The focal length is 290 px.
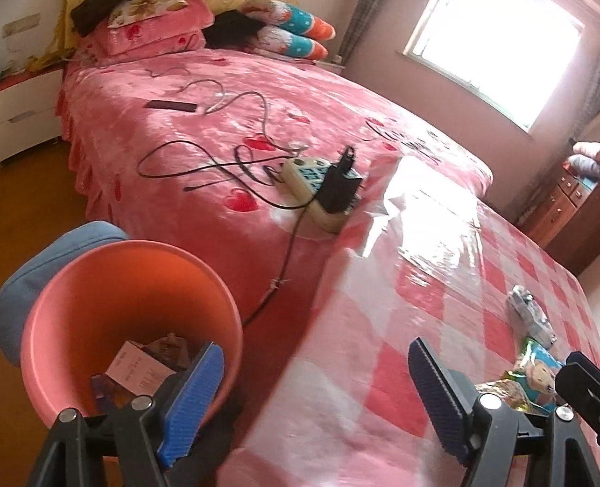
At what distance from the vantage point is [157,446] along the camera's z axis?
0.055 metres

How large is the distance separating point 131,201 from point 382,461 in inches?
20.50

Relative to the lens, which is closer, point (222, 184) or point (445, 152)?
point (222, 184)

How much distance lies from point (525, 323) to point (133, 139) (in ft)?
2.437

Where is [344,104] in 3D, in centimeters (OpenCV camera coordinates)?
(17.8, -58.3, 108.6)

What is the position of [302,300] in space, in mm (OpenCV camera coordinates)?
(2, 65, 321)

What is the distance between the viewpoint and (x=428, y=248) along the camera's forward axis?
1.019 ft

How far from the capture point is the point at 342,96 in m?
1.236

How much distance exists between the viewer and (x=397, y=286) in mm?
242

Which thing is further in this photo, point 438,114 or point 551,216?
point 438,114

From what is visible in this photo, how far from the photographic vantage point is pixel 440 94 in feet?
7.274

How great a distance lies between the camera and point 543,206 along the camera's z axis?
1617 mm

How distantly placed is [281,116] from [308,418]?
31.40 inches

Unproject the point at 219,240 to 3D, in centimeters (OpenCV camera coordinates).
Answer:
(-10.5, -0.5, 36.4)

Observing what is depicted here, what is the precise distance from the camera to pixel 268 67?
1303 mm

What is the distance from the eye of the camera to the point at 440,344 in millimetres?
210

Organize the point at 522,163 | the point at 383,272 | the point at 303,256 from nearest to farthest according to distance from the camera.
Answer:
the point at 383,272, the point at 303,256, the point at 522,163

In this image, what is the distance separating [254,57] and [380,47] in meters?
1.651

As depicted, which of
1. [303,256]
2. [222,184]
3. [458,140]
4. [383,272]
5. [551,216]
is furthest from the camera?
[458,140]

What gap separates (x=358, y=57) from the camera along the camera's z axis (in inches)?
99.96

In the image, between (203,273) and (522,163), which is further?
(522,163)

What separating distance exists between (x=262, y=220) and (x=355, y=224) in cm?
15.0

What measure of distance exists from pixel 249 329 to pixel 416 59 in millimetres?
2942
